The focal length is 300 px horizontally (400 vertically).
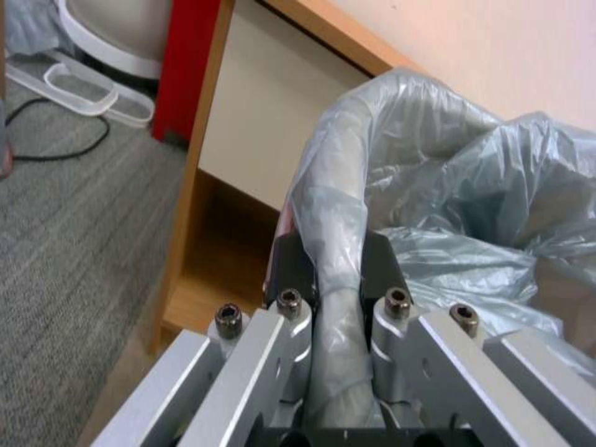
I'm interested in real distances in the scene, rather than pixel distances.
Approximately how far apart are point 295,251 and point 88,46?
100.2 centimetres

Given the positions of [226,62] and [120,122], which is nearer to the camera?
[226,62]

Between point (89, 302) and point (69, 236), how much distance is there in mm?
121

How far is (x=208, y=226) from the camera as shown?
614mm

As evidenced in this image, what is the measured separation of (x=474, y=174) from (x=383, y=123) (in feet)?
0.172

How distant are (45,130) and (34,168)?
4.57 inches

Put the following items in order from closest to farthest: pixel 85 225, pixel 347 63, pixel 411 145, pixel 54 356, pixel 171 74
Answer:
pixel 411 145 → pixel 347 63 → pixel 54 356 → pixel 85 225 → pixel 171 74

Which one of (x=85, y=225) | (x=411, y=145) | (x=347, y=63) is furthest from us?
(x=85, y=225)

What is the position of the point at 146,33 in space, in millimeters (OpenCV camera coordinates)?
(-432, -404, 857)

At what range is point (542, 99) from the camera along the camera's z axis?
0.649 metres

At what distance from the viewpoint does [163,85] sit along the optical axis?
79.1 cm

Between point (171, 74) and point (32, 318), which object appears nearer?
point (32, 318)

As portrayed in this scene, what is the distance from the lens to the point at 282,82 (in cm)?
29.5

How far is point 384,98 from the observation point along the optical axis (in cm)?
12.5

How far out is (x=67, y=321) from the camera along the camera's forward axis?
0.453 meters

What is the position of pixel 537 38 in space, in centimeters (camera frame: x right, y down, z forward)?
(47.8, -27.7, 60.2)

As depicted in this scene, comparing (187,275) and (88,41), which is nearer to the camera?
(187,275)

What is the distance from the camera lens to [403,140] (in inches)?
5.45

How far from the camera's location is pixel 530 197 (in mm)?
147

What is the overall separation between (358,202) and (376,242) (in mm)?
21

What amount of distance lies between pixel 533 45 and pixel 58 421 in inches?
36.58

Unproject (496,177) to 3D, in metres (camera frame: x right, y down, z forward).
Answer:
(0.095, -0.016, 0.145)

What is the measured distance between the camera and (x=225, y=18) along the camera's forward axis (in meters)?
0.275
